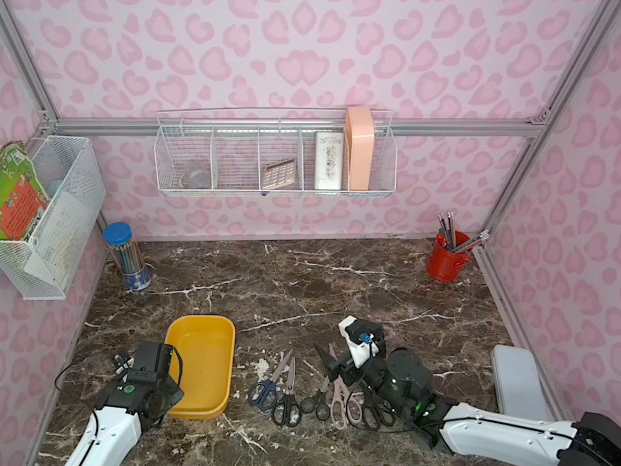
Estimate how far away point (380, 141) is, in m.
0.981
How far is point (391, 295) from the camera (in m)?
1.099
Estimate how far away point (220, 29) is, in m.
0.835
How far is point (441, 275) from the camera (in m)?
1.143
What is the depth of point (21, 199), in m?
0.769
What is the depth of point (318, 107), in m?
0.961
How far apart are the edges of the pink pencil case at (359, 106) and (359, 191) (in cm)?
18.6
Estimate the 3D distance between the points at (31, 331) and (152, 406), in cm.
49.0
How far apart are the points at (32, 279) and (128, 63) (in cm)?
51.2
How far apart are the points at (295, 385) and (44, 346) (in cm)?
61.5
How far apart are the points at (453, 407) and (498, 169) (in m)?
0.757
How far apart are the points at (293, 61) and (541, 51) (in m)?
0.543
